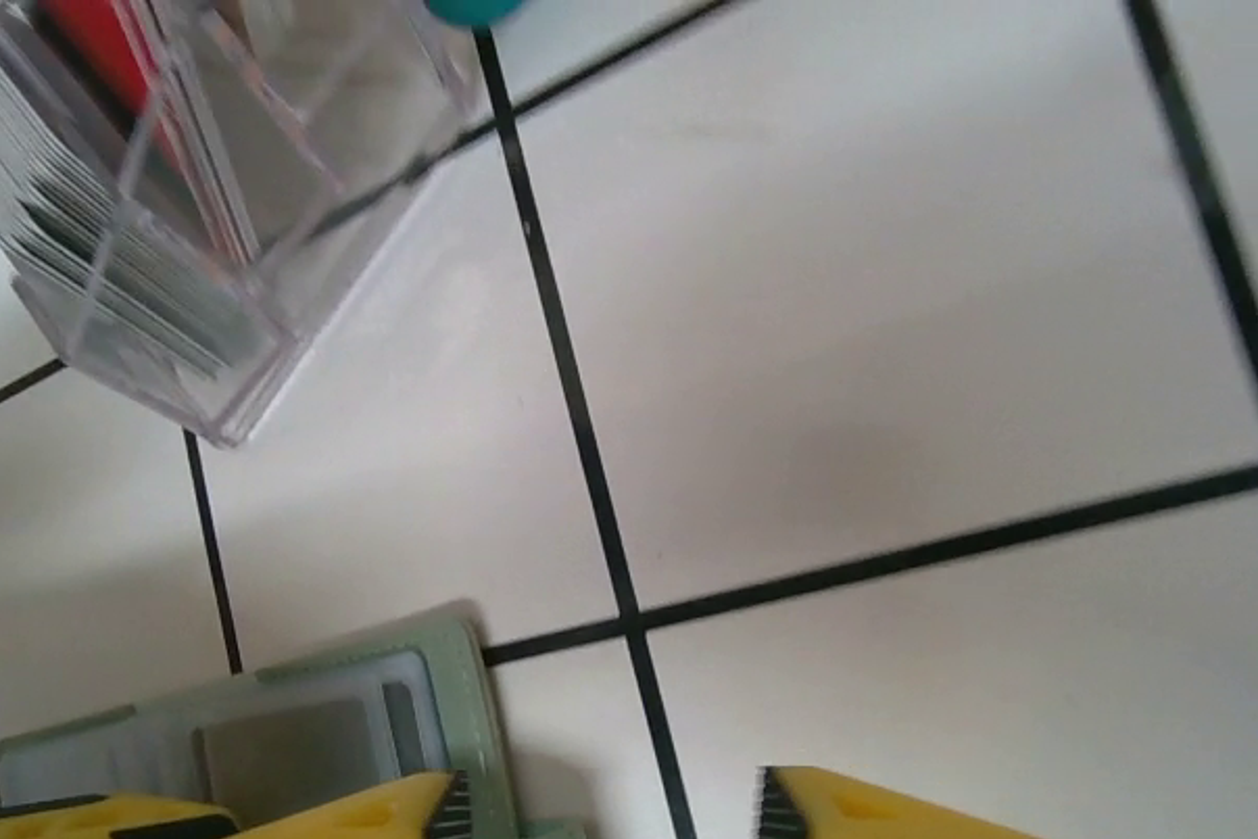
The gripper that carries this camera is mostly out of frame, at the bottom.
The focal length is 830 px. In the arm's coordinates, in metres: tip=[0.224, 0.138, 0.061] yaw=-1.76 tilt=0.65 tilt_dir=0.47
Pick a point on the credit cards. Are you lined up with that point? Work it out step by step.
Credit cards: at (76, 222)
Where the gripper would land if lowered straight down: (743, 718)
Gap right in the image: about -0.093 m
Gap up in the image: about 0.085 m
Image right, in the arm's axes = (cos(yaw), sin(yaw)) = (cos(-1.76), sin(-1.76)) = (-0.188, -0.982)
Image up, in the arm's axes = (-sin(yaw), cos(yaw)) = (0.982, -0.188)
Move = gap right * image right + gap up * image up = -0.093 * (-0.188, -0.982) + 0.085 * (0.982, -0.188) = (0.101, 0.075) m
Target = tip + move = (0.224, 0.138) + (0.101, 0.075) = (0.325, 0.213) m
Length of the move = sqrt(0.101^2 + 0.075^2) = 0.126 m
Lined up (within 0.02 m)? 0.126 >= 0.02, so no
